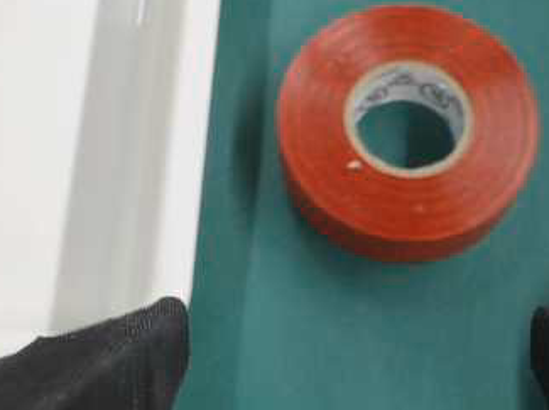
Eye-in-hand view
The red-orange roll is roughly 73 mm across.
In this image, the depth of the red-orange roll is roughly 311 mm.
